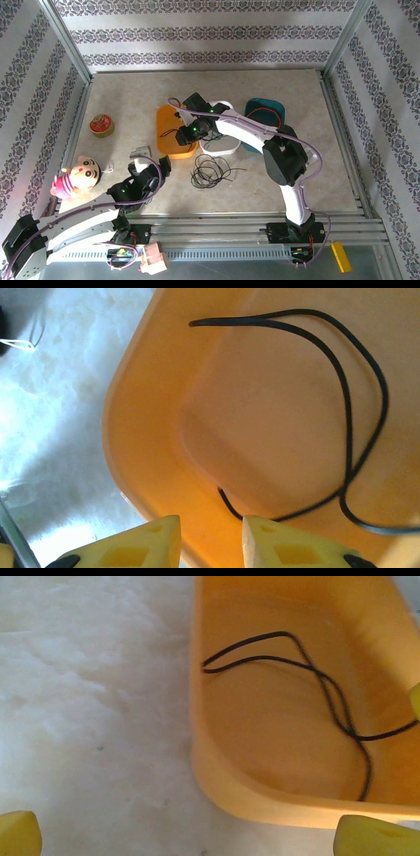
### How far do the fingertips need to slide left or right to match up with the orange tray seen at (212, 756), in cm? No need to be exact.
Right by 1 centimetre.

